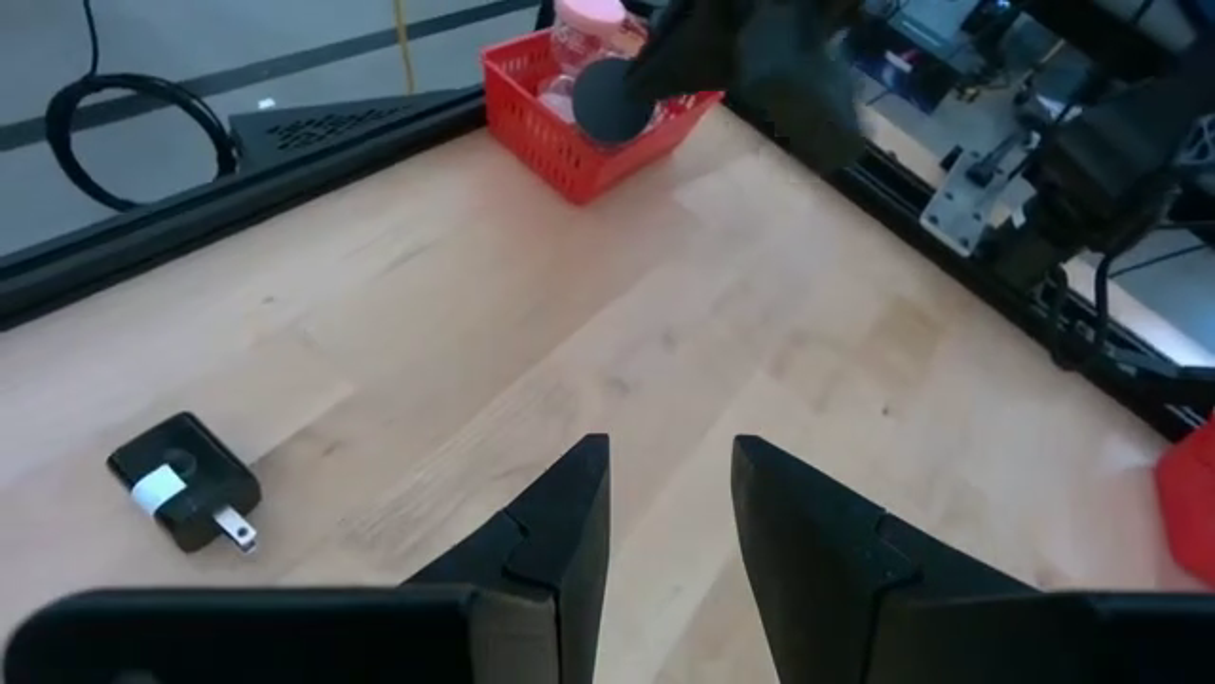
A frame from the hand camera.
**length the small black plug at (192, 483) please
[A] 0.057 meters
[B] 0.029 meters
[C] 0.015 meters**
A

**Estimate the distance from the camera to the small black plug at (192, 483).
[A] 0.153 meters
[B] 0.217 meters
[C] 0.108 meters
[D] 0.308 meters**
B

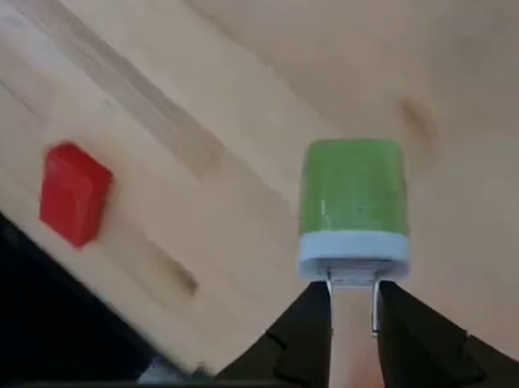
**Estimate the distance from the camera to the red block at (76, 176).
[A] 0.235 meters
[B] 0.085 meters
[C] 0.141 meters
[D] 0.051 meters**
A

